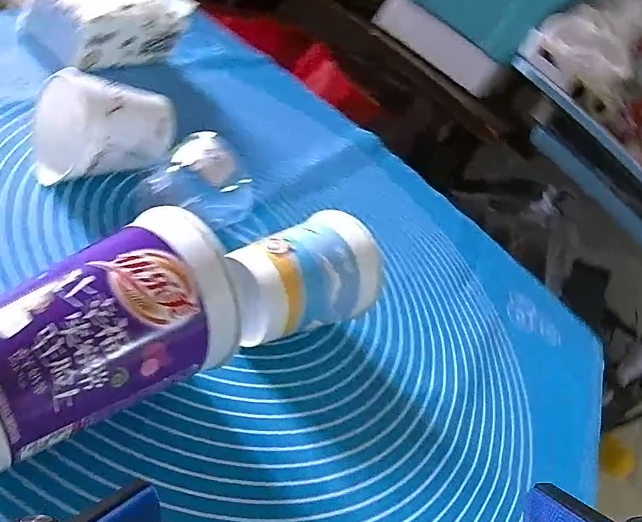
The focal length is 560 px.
[request] Which one's nearer, the point at (4, 491) or the point at (131, 179)?
[reply] The point at (4, 491).
[request] Depth of the point at (603, 139) from the viewer, in cm?
[reply] Roughly 90.8 cm.
[request] Now find how far the point at (104, 334) is from the point at (329, 34). (Unit: cm)
[reply] Roughly 117.4 cm.
[request] From where this photo was taken, how far away is the point at (104, 334), in cm?
[reply] Roughly 20.0 cm.
[request] Measured from the camera, is the point at (329, 34) farther than the point at (578, 462)? Return a boolean.
[reply] True
